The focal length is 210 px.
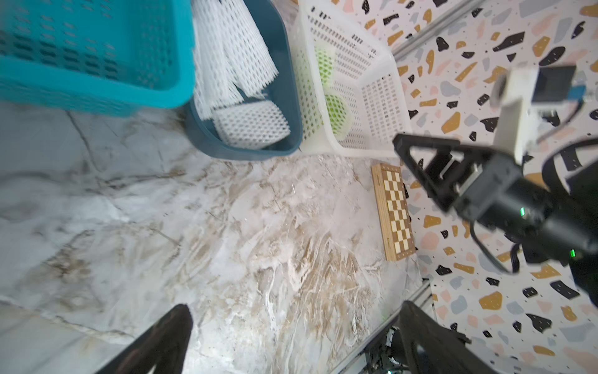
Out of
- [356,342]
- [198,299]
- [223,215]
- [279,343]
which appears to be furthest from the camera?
[356,342]

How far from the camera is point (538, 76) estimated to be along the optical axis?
182 mm

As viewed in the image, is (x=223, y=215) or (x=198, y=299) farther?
(x=223, y=215)

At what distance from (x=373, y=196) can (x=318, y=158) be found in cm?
21.4

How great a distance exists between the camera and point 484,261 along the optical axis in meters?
0.60

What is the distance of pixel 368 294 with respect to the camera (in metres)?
0.47

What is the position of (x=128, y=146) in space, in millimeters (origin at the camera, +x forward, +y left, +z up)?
(231, 184, 50)

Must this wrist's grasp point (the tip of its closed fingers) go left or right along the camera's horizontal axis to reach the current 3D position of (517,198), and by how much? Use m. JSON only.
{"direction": "right", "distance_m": 0.219}

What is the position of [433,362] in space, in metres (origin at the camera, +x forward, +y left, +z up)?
(0.072, -0.047, -0.054)

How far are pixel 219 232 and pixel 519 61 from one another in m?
0.80

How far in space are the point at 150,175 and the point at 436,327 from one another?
0.921 ft

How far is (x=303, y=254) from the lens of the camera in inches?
14.50

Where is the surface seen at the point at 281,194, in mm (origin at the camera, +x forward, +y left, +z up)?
(359, 25, 0)

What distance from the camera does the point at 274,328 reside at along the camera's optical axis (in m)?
0.31

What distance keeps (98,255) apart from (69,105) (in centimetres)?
13.3

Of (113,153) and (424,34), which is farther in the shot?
(424,34)

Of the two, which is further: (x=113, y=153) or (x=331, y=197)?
(x=331, y=197)

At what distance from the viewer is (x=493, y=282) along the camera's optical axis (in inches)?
23.02

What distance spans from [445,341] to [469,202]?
6.53 inches

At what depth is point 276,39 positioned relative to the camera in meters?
0.35

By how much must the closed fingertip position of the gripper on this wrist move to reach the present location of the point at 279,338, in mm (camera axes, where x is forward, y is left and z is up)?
(217, 24, -149)

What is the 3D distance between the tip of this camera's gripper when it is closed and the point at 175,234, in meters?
0.21

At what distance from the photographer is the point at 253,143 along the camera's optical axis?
0.30m

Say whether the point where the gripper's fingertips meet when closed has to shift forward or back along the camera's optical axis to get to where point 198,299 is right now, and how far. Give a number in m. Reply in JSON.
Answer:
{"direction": "forward", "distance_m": 0.156}

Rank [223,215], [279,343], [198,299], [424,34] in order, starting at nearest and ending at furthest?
1. [198,299]
2. [223,215]
3. [279,343]
4. [424,34]

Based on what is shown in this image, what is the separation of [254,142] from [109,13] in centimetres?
20.5

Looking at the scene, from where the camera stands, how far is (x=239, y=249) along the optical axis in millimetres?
295
